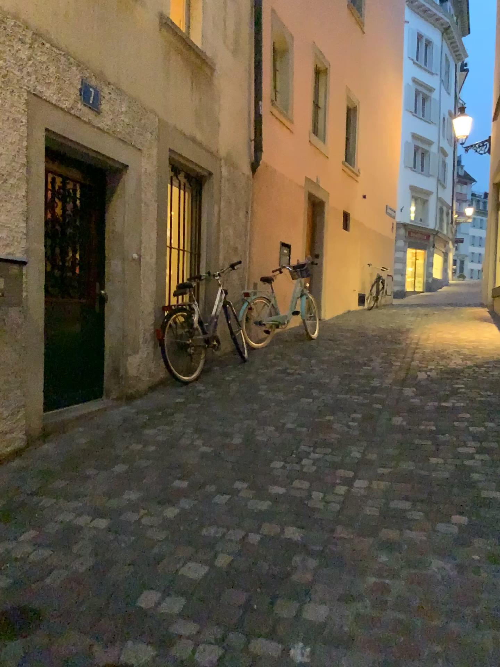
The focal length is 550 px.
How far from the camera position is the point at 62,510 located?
8.58 ft

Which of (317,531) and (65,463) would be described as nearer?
(317,531)

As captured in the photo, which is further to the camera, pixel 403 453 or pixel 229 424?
pixel 229 424

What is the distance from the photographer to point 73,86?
146 inches

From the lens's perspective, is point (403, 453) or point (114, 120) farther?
point (114, 120)

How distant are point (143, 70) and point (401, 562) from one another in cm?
420

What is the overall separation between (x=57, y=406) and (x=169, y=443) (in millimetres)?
1029

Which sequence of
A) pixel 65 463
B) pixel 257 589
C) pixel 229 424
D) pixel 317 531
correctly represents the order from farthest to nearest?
pixel 229 424 → pixel 65 463 → pixel 317 531 → pixel 257 589

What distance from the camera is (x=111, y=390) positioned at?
14.9 feet

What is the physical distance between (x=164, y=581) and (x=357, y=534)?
844mm

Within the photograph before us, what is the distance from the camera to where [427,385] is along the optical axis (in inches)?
185

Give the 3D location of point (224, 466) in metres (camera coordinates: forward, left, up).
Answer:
(3.14, 0.14, -0.79)

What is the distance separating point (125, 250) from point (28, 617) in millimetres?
3144

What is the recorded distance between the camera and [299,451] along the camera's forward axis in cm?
336

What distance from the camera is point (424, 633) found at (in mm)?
1754

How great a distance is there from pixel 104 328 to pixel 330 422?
1976mm

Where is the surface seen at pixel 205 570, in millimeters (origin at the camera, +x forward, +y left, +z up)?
(2119, 166, -936)

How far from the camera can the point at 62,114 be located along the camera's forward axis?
12.0 feet

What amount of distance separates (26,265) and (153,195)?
65.0 inches

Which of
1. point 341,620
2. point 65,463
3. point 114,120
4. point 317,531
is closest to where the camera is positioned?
point 341,620

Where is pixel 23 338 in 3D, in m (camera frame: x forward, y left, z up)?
(3.38, 1.38, -0.08)

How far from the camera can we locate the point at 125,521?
251 cm

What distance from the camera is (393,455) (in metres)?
3.24
